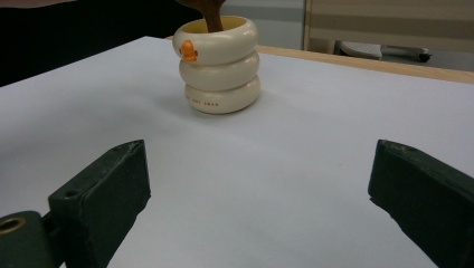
The cream ringed ceramic holder at x=219, y=64 is approximately 0.095 m in width.
The cream ringed ceramic holder at x=219, y=64 is at a depth of 0.269 m.
